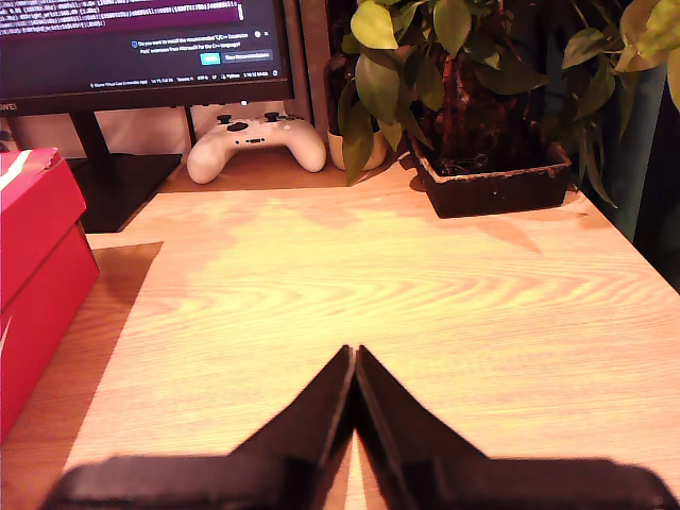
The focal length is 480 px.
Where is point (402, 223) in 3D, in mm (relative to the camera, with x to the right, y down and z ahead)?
(52, -29, 445)

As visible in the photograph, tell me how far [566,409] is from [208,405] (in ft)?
0.671

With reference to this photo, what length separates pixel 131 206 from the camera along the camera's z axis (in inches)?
20.06

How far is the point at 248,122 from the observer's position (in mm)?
567

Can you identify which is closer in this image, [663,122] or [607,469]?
[607,469]

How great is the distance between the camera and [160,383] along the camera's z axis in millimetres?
309

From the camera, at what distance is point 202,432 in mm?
275

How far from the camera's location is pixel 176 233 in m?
0.466

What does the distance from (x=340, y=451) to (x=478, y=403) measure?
19.7 centimetres

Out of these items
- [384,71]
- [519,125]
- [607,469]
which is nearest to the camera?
[607,469]

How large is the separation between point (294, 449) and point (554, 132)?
1.525 feet

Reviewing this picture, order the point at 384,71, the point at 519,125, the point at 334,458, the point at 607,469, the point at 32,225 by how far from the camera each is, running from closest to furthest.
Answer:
the point at 607,469 < the point at 334,458 < the point at 32,225 < the point at 384,71 < the point at 519,125

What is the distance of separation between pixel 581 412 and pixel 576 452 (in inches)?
1.02

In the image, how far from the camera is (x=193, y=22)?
39.8 centimetres

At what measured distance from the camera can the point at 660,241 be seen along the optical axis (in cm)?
60.4

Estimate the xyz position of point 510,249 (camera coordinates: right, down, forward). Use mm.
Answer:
(134, -5, 396)

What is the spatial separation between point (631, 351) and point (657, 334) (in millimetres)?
25

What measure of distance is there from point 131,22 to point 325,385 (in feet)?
1.349

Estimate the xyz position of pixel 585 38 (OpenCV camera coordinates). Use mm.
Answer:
(172, -156, 349)

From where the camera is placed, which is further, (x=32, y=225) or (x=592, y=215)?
(x=592, y=215)

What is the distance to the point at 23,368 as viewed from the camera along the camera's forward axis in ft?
1.002

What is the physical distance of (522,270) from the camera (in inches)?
14.64

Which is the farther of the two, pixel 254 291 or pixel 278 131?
pixel 278 131
